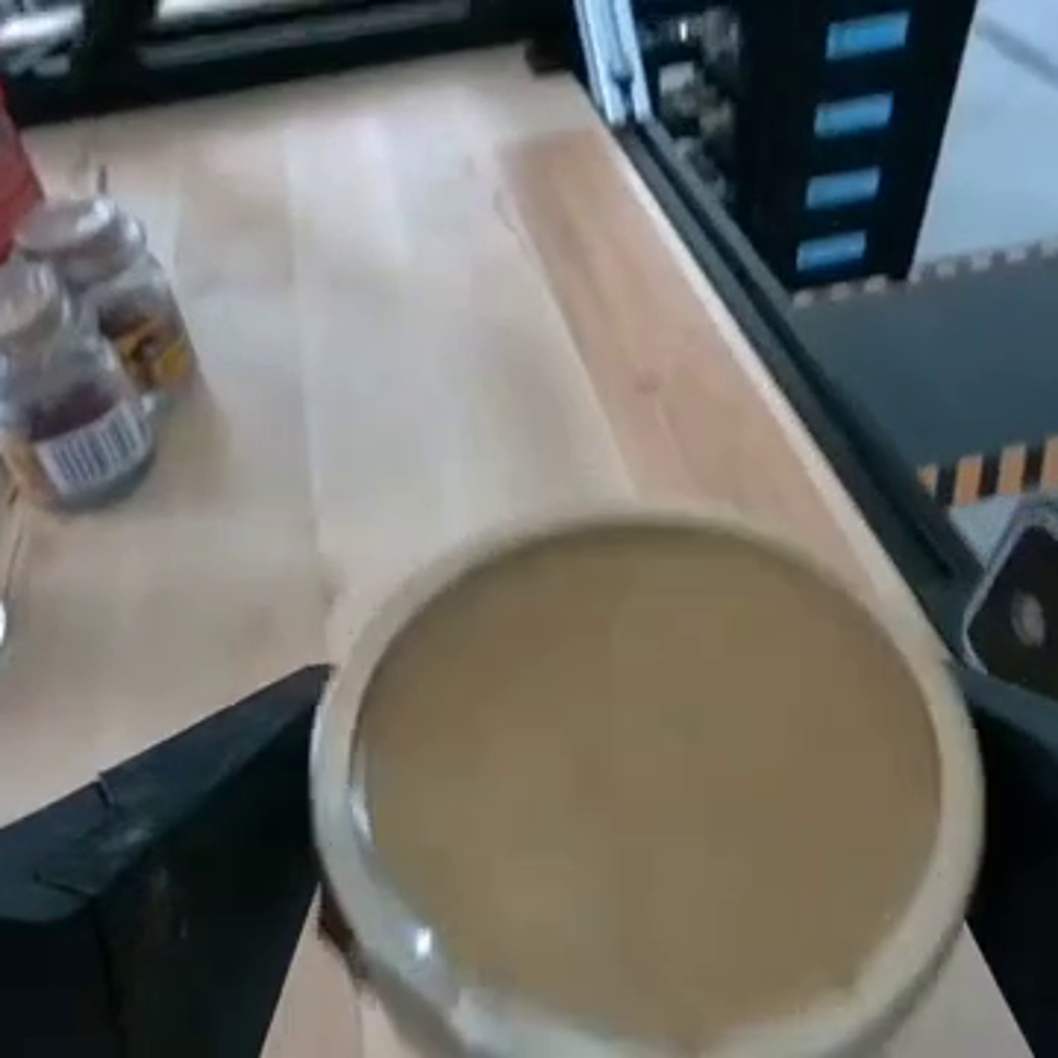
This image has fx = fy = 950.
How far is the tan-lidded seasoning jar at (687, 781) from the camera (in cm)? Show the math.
Physical size ≈ 5.7 cm
Edge pixels: (310, 781), (980, 781)
Size in pixels = 980 - 310 = 670 px
Depth = focal length · physical size / size in pixels = 950 · 5.7 / 670 = 8.1 cm
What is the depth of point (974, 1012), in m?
0.168
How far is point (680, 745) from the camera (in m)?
0.089
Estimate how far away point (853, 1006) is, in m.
0.072
